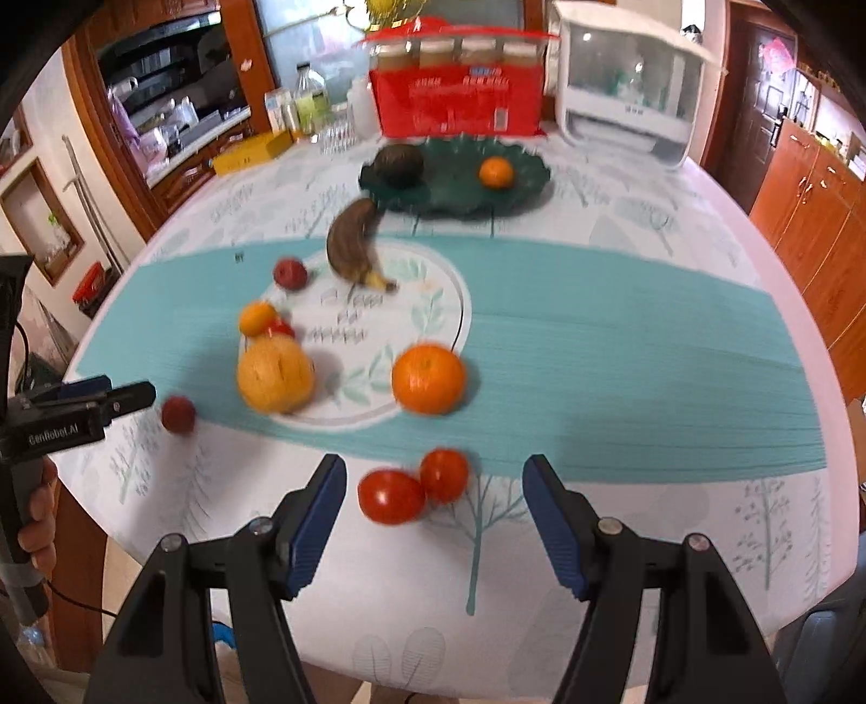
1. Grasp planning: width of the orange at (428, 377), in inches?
1.7
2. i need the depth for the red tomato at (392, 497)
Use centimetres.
16.1
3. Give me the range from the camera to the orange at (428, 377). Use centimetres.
18.9
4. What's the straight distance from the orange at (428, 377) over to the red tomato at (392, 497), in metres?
0.070
